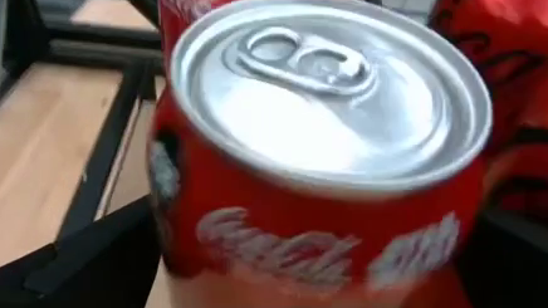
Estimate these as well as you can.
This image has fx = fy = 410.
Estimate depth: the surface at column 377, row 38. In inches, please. 3.2 inches.
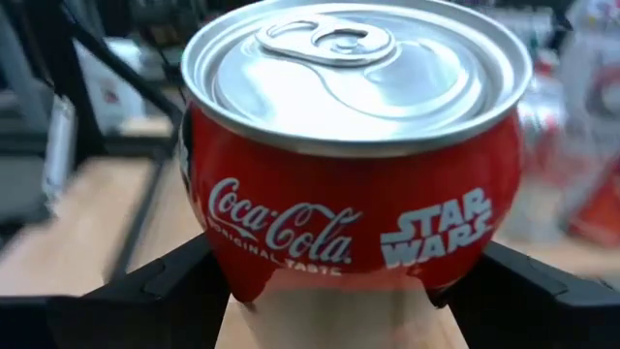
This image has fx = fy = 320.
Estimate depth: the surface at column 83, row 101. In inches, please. 19.4 inches.
